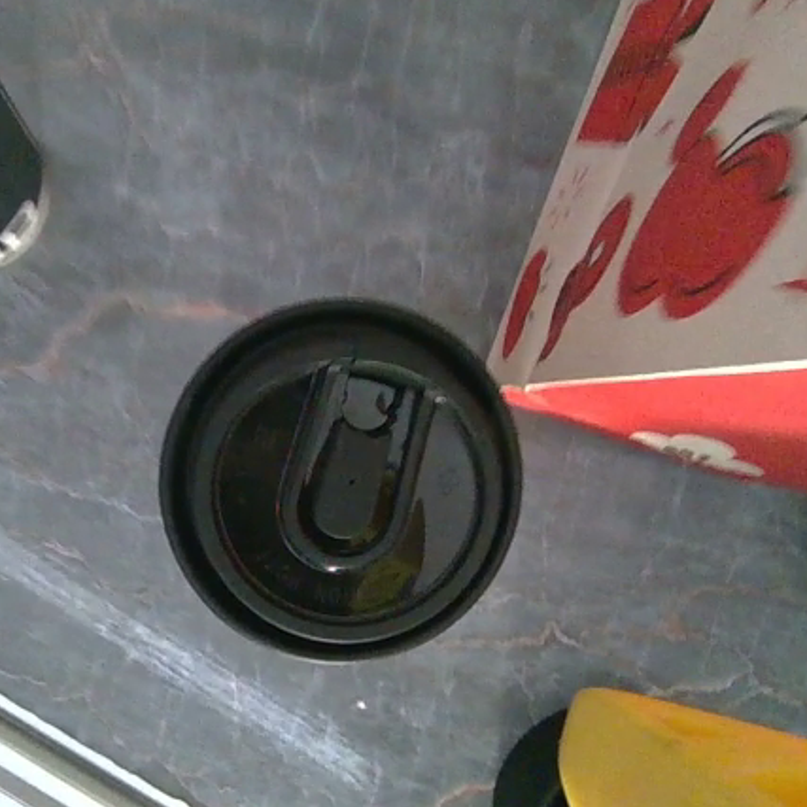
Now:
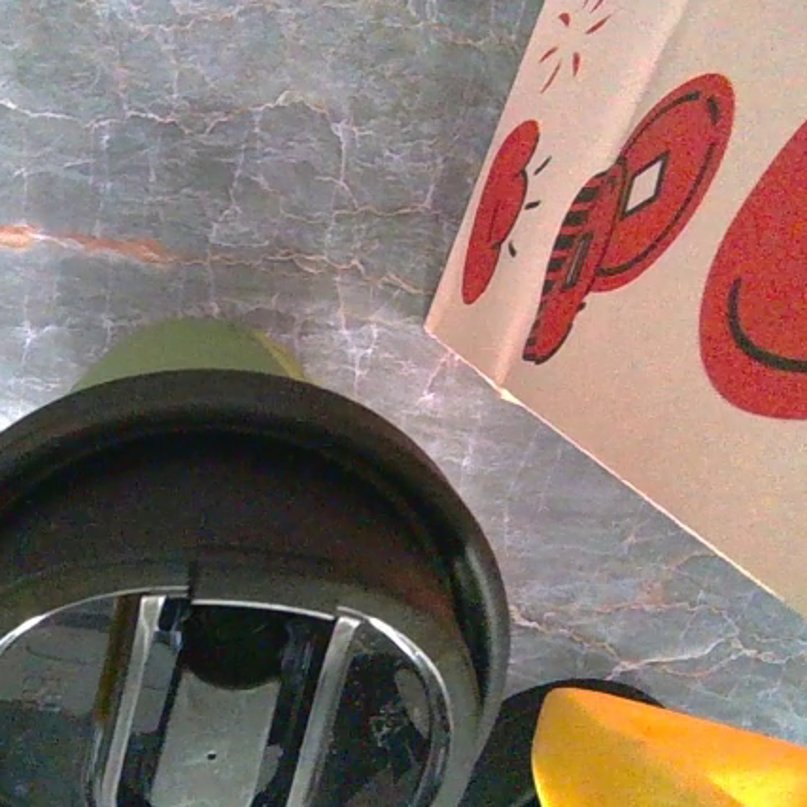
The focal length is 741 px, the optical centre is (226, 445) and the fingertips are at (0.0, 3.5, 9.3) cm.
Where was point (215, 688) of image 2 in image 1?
[357, 437]
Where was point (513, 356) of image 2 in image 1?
[533, 366]
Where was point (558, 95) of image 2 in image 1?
[557, 231]
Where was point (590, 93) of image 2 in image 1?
[574, 225]
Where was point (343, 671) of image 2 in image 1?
[428, 423]
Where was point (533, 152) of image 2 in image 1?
[544, 262]
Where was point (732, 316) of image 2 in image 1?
[632, 283]
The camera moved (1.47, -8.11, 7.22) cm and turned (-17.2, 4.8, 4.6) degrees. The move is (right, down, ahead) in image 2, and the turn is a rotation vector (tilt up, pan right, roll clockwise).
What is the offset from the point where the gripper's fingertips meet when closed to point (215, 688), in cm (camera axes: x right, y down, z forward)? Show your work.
In image 1: (357, 437)
Lens distortion: small
Corrected for the turn = (357, 437) rotated by (17.2, -4.8, -4.6) degrees = (288, 200)
Shift in y = 200 - 688 = -488 px
Pixels from centre = 200 - 445 = -245 px
Depth = (focal length * move down - pixels from centre * move ahead) / shift = (741 * (-8.11) - (-245) * 7.22) / (-488) = (-6009.51 - (-1768.9)) / (-488) = -4240.61 / (-488) = 8.7 cm
Right of the camera = (x - centre x) * depth / focal length = (215 - 226) * 8.7 / 741 = -0.1 cm
Down from the camera = (y - centre y) * depth / focal length = (688 - 445) * 8.7 / 741 = 2.9 cm
Offset = (right, down, depth) - fingertips = (-0.1, 2.9, 8.7) - (0.0, 3.5, 9.3) = (-0.1, -0.6, -0.6) cm
If I closed now, would that point be between the fingertips? yes
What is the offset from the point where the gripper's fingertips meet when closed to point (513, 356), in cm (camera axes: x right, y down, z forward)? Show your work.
In image 1: (533, 366)
Lens distortion: small
Corrected for the turn = (533, 366) rotated by (17.2, -4.8, -4.6) degrees = (468, 108)
Shift in y = 108 - 356 = -248 px
Pixels from centre = 108 - 445 = -337 px
Depth = (focal length * move down - pixels from centre * move ahead) / shift = (741 * (-8.11) - (-337) * 7.22) / (-248) = (-6009.51 - (-2433.14)) / (-248) = -3576.37 / (-248) = 14.4 cm
Right of the camera = (x - centre x) * depth / focal length = (513 - 226) * 14.4 / 741 = 5.6 cm
Down from the camera = (y - centre y) * depth / focal length = (356 - 445) * 14.4 / 741 = -1.7 cm
Offset = (right, down, depth) - fingertips = (5.6, -1.7, 14.4) - (0.0, 3.5, 9.3) = (5.6, -5.2, 5.1) cm
If I closed now, would that point be between the fingertips? no
